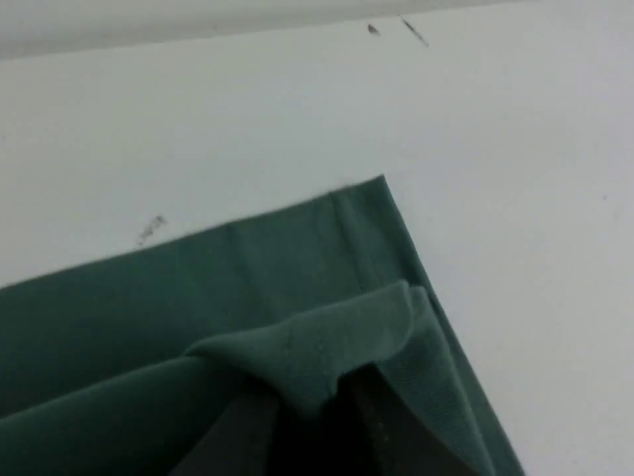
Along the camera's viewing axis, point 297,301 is 18.8 cm out.
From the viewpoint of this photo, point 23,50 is 30.4 cm away.
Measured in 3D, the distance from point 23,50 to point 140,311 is 19.2 cm.
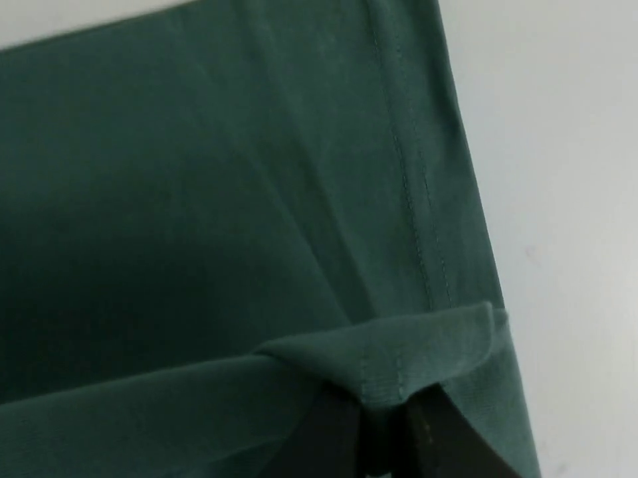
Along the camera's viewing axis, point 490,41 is 18.9 cm out.
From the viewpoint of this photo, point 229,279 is 17.4 cm away.
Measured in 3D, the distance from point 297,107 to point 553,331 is 10.5 cm.
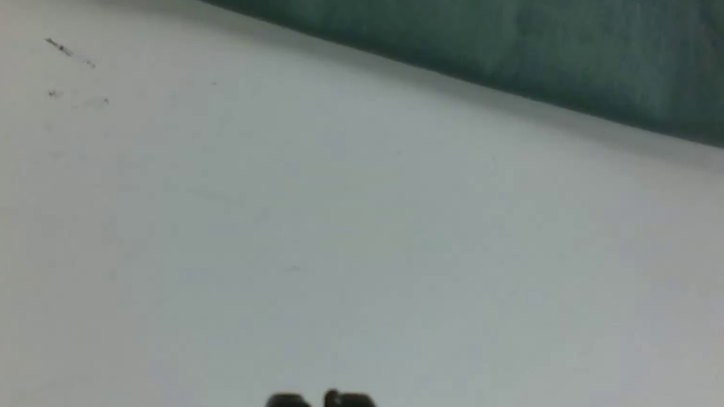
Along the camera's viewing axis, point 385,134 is 28.1 cm out.
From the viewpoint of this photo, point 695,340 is 34.8 cm away.
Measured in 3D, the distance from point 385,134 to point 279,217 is 4.5 cm.
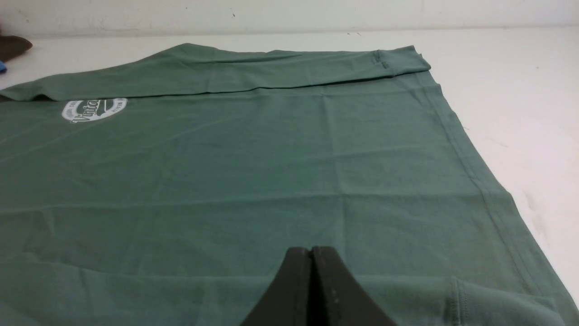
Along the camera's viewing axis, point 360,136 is 45.7 cm out.
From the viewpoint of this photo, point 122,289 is 30.3 cm away.
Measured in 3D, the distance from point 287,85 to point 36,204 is 33.8 cm.
